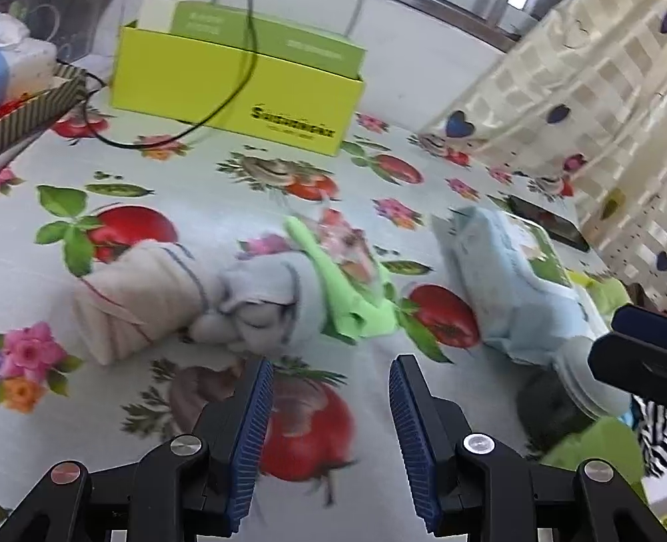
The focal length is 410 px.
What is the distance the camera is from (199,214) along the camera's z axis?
0.997 ft

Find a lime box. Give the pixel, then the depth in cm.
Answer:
[174, 73], 37.1 cm

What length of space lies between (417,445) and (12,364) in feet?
0.664

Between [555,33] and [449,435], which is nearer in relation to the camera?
[449,435]

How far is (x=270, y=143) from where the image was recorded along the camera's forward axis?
438 mm

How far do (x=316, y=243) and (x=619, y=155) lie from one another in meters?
0.703

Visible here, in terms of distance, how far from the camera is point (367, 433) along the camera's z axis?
218 mm

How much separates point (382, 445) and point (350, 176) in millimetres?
305

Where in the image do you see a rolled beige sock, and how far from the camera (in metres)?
[133,301], 0.179 metres

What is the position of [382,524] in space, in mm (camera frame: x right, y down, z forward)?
(25, 128, 178)

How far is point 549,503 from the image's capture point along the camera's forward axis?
2.49 inches

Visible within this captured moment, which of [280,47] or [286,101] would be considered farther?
[286,101]

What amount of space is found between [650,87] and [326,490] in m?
0.756

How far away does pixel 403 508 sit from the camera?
0.188 m

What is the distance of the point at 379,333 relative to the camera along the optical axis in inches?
10.97

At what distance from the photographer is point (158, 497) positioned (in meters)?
0.061

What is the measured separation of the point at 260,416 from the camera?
0.101m

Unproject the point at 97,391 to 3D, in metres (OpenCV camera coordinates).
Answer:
(-0.119, 0.062, 0.176)

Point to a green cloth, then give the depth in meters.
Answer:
(352,299), 0.236 meters

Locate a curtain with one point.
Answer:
(663,83)

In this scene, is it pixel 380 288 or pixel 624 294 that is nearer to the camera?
pixel 380 288
